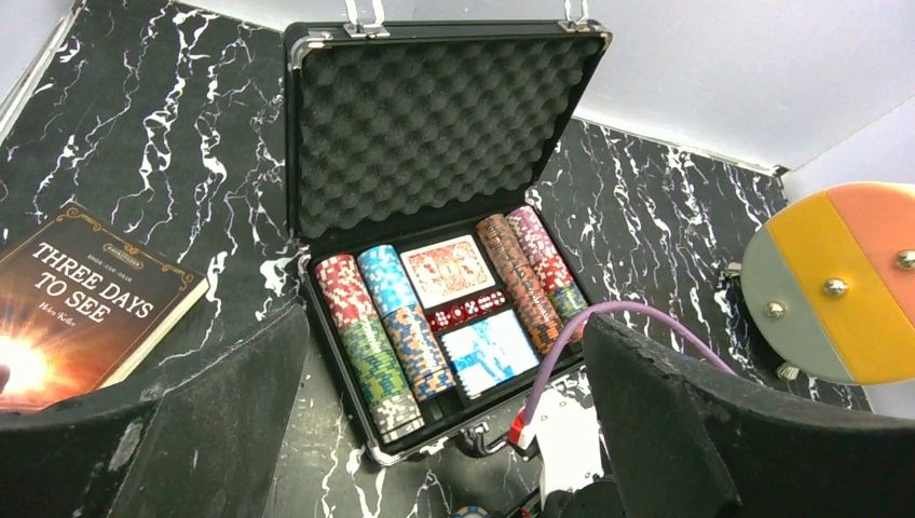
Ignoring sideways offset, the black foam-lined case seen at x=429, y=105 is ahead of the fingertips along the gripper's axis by 0.274 metres.
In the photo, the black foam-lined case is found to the left of the gripper.
